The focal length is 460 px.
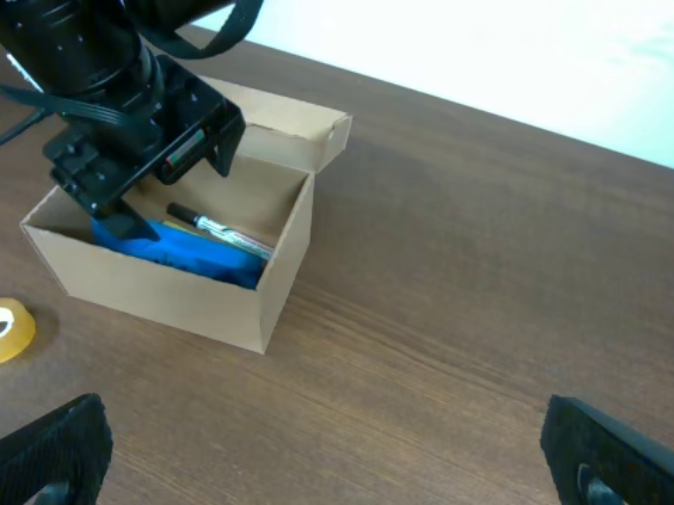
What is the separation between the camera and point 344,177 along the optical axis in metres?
0.547

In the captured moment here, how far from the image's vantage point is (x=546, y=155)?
24.21 inches

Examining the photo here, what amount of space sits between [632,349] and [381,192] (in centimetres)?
30.1

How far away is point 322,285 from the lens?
0.450 m

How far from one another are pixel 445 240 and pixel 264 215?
0.198 metres

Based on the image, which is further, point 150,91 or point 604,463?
point 150,91

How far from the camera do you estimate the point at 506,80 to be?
624 millimetres

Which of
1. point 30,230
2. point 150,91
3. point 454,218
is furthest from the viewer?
point 454,218

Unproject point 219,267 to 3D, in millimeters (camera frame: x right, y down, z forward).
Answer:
(-102, 13, 397)

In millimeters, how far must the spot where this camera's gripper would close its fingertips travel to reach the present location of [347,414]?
297

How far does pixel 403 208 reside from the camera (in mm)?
527

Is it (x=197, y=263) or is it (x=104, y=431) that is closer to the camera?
(x=104, y=431)

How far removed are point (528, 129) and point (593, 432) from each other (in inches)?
25.34

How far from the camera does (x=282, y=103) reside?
51.5 cm

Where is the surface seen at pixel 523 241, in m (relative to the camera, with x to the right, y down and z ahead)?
(0.208, -0.012, 0.512)

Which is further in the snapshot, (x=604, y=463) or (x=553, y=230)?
(x=553, y=230)

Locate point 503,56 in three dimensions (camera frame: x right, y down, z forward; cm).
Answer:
(22.1, -26.0, 60.4)

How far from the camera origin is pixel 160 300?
37.5 cm

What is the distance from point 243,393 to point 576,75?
559mm

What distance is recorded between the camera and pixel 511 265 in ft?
1.604

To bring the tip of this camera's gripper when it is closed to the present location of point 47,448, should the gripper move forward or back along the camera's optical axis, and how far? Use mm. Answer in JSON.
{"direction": "back", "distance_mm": 22}

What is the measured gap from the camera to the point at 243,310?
0.349m

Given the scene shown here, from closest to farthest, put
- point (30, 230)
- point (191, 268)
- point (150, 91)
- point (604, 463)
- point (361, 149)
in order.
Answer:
point (604, 463)
point (150, 91)
point (30, 230)
point (191, 268)
point (361, 149)

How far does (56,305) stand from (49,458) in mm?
394

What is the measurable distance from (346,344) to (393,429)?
0.274ft

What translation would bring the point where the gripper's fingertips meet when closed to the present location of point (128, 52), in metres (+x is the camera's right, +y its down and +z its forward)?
(-0.105, -0.137, 0.135)

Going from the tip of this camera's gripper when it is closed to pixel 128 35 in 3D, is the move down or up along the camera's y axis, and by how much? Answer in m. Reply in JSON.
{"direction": "up", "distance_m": 0.145}
